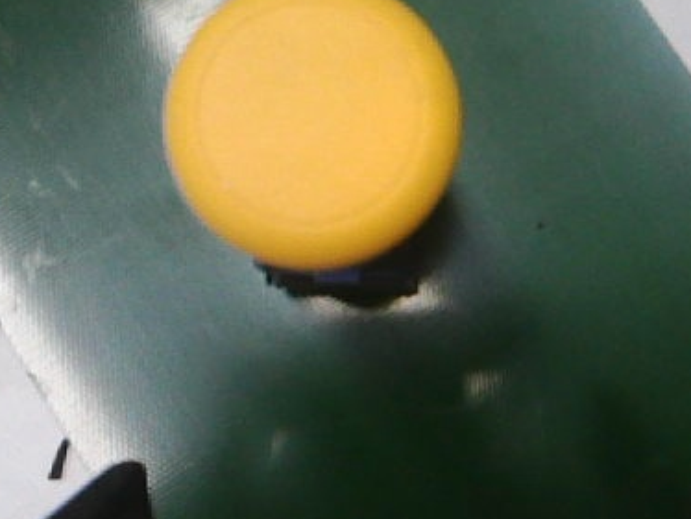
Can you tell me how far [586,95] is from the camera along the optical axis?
0.184m

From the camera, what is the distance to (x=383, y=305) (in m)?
0.183

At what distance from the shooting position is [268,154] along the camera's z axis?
4.29 inches

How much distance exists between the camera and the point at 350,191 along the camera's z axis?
0.353 feet

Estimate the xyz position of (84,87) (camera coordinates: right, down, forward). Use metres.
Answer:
(-0.052, -0.034, 0.189)

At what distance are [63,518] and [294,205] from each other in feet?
0.138

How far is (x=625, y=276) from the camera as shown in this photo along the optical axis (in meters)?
0.183

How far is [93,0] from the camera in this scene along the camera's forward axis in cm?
19.0

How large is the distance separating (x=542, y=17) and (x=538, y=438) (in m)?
0.086

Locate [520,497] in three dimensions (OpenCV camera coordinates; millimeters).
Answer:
(35, 47, 179)

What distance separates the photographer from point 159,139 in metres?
0.187

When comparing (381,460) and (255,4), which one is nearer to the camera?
(255,4)

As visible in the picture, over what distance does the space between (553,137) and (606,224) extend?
0.069 feet

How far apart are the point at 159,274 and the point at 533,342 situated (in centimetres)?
7.6

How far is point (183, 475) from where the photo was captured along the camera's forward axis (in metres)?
0.182

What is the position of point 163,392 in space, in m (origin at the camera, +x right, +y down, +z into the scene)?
(-0.036, 0.026, 0.184)

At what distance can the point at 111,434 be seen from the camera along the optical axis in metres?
0.183

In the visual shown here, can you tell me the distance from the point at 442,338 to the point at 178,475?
5.9 cm

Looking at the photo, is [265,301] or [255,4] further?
[265,301]

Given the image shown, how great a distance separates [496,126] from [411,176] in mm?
82
